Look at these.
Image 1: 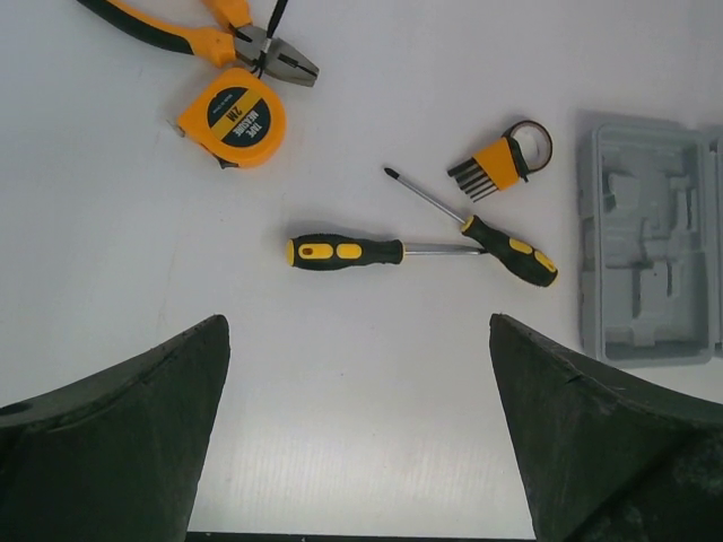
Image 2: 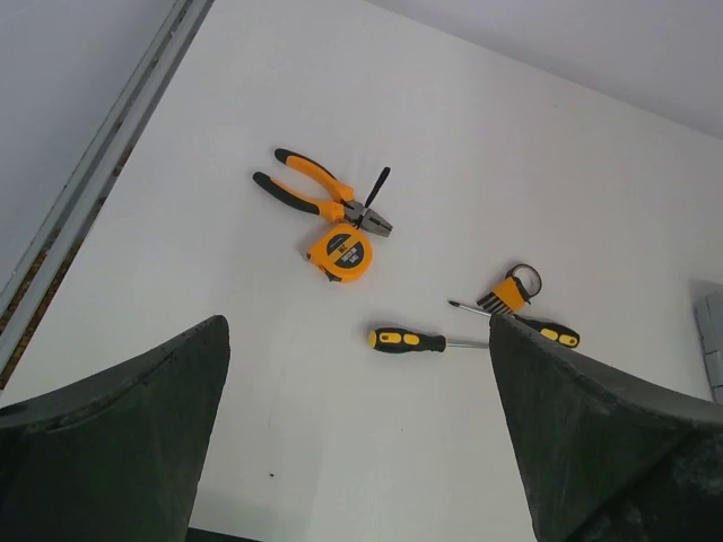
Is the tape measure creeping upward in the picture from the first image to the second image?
No.
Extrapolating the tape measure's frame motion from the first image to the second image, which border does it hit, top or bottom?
Bottom.
